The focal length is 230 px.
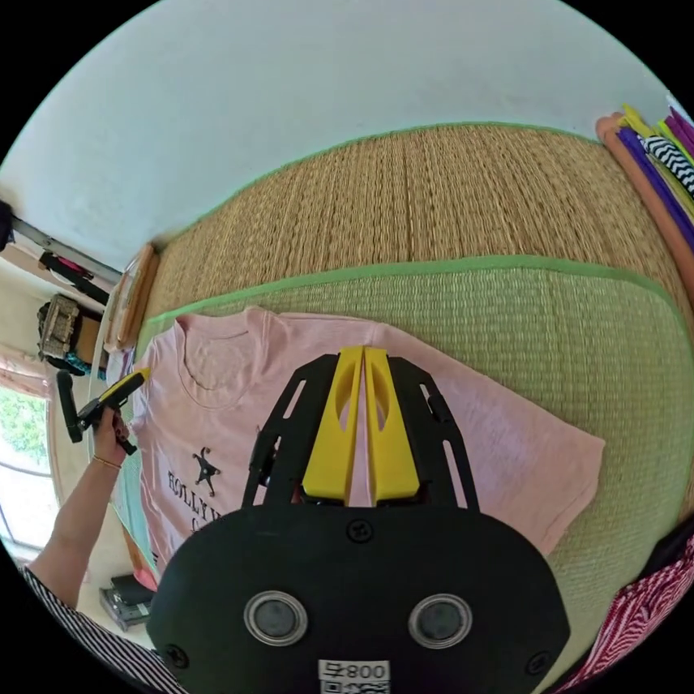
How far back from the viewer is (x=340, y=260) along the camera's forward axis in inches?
8.42

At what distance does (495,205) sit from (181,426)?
467mm

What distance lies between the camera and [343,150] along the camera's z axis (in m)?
0.259

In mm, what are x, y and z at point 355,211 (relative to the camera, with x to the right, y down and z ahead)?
(7, -146, 220)

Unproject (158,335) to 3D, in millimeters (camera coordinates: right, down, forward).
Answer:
(-383, -26, 371)

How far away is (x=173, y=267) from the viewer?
1.378ft

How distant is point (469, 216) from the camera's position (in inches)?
6.57

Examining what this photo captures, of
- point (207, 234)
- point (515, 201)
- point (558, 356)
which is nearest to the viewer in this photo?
point (558, 356)

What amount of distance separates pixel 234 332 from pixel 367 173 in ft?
0.816

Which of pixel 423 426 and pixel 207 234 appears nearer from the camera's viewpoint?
pixel 423 426

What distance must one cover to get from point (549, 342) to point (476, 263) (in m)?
0.082

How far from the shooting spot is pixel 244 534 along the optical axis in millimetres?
40

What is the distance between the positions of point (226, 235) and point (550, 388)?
0.458 m

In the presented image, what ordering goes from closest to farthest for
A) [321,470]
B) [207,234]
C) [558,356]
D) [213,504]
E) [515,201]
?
[321,470] < [558,356] < [515,201] < [213,504] < [207,234]

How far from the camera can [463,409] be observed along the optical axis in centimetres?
13.9

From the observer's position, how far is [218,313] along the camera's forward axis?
284mm

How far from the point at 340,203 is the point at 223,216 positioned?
275 millimetres

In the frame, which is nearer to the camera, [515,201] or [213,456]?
[515,201]

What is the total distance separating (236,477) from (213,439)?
0.057m

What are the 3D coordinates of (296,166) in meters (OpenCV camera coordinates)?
(-0.085, -0.289, 0.295)

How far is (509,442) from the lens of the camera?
0.118m

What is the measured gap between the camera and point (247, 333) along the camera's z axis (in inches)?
9.53

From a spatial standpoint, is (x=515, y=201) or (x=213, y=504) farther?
(x=213, y=504)
